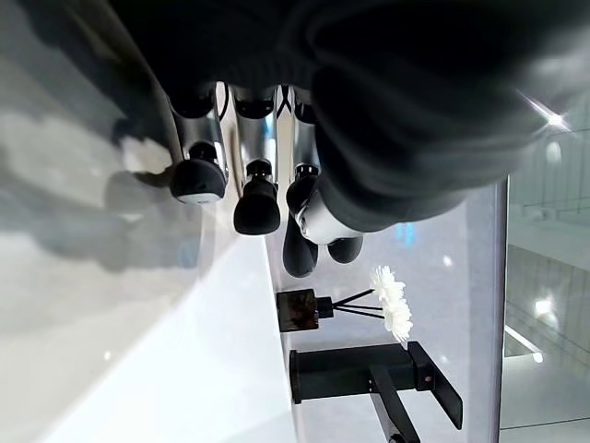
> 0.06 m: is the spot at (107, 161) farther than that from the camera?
Yes
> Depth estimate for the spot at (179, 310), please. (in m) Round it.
0.12 m
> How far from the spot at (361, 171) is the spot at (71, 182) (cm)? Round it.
6 cm
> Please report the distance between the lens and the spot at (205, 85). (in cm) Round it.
9 cm
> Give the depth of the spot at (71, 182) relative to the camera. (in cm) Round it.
6 cm
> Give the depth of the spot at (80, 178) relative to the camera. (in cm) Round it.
6 cm
